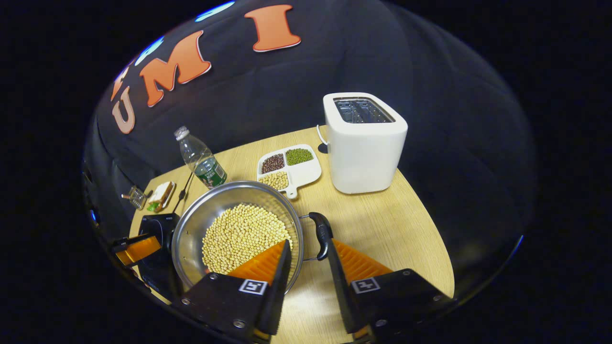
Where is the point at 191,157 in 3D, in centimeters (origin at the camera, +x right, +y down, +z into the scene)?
(-22.4, -6.7, 25.3)

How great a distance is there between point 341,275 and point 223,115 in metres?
0.64

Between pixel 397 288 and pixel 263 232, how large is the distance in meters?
0.25

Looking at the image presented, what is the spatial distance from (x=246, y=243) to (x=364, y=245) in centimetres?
20.4

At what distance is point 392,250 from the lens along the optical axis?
0.21m

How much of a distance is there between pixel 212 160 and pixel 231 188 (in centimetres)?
8.9

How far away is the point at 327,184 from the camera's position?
1.111 feet

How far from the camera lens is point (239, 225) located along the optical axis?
28.4 centimetres

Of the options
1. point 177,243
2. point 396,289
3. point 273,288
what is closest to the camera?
point 396,289

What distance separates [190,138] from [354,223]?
1.198 feet

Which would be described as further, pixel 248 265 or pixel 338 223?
pixel 338 223

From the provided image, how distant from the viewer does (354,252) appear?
4.39 inches

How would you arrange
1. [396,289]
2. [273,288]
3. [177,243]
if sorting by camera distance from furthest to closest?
[177,243], [273,288], [396,289]

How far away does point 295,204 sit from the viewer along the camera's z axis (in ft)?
1.04

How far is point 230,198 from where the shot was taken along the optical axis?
30.4 cm

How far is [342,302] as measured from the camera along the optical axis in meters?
0.06

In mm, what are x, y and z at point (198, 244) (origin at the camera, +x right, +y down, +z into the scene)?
(-223, 139, 260)

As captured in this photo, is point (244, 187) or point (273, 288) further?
point (244, 187)

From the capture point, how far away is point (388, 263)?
196 mm

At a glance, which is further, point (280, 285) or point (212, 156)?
point (212, 156)

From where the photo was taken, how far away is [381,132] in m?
0.19

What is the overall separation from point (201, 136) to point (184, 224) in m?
0.47

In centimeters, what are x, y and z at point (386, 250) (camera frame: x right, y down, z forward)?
(13.6, 11.7, 21.2)
